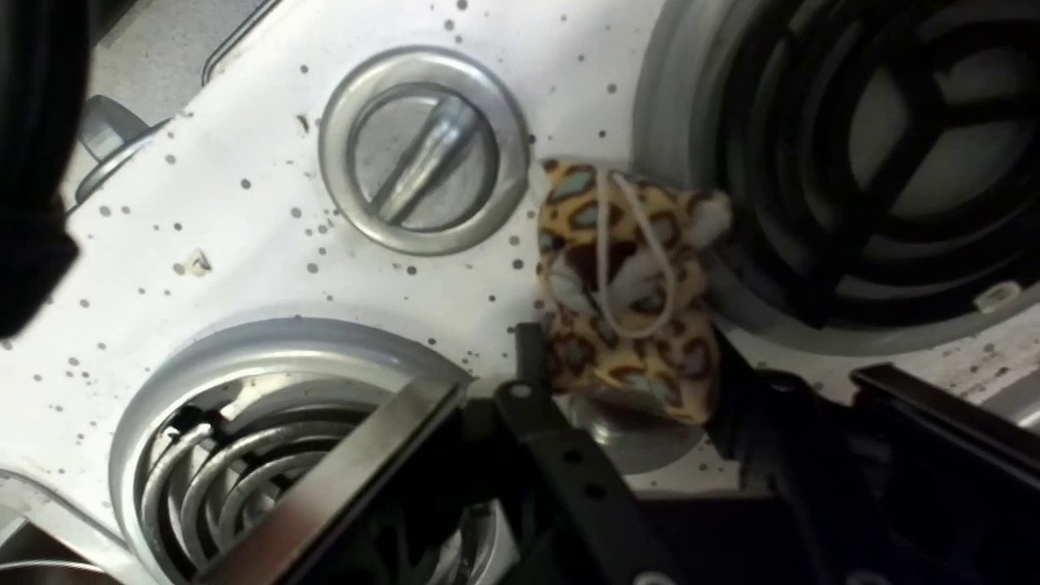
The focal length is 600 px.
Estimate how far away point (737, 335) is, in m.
0.18
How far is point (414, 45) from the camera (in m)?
0.15
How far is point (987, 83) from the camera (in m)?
0.14
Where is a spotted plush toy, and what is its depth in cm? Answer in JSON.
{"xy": [630, 338], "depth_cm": 14.3}
